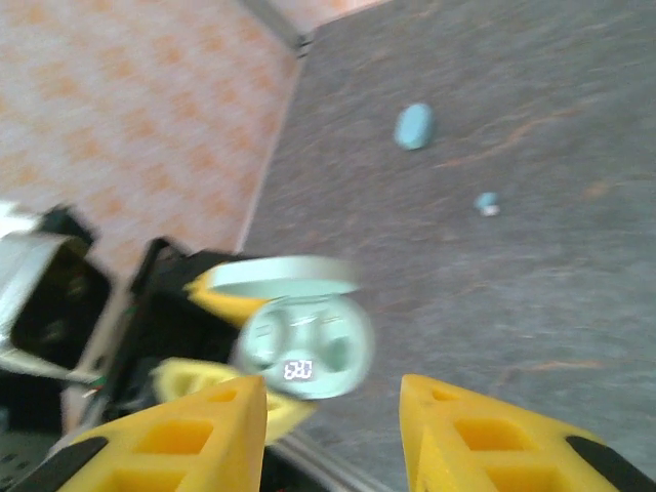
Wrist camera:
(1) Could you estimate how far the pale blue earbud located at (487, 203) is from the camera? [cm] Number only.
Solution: 45.1
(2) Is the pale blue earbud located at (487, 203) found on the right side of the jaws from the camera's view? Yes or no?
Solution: yes
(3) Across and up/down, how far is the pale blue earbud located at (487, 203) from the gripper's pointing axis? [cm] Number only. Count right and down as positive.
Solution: [17.5, 8.5]
